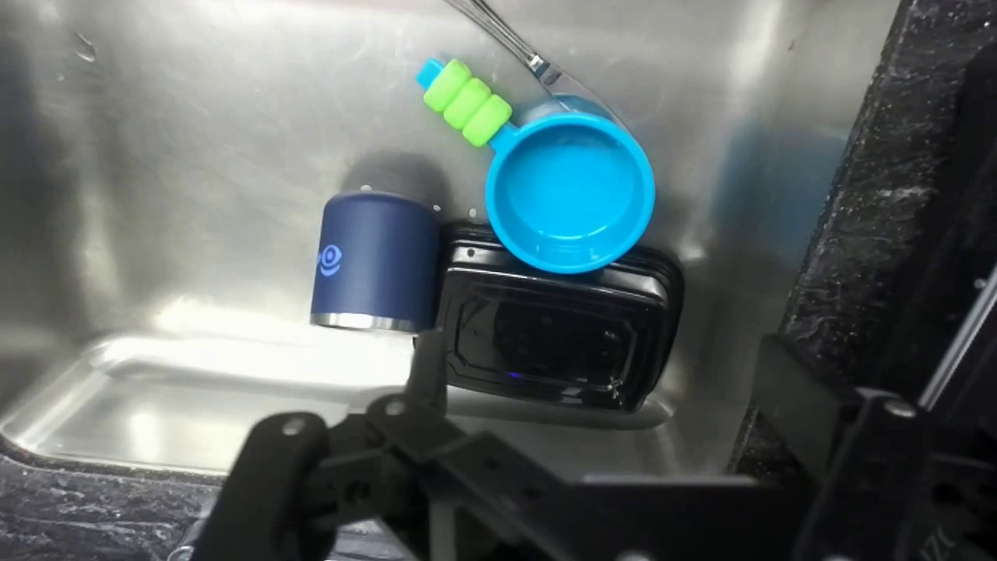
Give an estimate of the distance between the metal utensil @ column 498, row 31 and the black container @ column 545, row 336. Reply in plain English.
~224mm
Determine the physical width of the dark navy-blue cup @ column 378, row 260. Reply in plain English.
Around 89mm, I'd say.
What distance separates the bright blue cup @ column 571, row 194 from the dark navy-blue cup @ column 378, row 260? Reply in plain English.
About 159mm apart.
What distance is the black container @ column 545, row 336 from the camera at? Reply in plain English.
Depth: 446mm.
